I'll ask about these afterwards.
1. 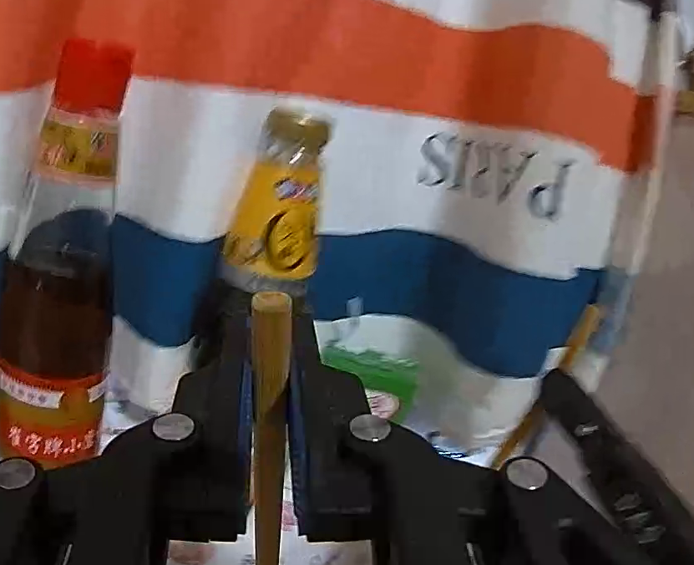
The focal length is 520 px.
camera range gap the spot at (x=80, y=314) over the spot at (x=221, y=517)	14.3 centimetres
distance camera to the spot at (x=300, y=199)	24.6 centimetres
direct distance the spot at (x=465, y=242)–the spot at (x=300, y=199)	12.9 centimetres
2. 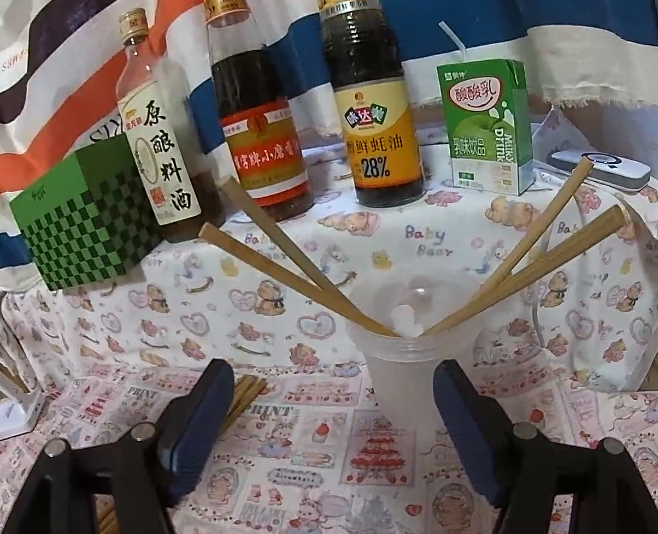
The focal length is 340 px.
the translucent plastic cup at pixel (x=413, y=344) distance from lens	18.8 centimetres
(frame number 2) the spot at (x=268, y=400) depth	30.0 centimetres
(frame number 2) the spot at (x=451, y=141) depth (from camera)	25.6 centimetres
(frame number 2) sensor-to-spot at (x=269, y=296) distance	30.1 centimetres
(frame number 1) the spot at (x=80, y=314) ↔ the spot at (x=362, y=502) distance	18.8 centimetres
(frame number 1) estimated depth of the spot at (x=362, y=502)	7.7 centimetres
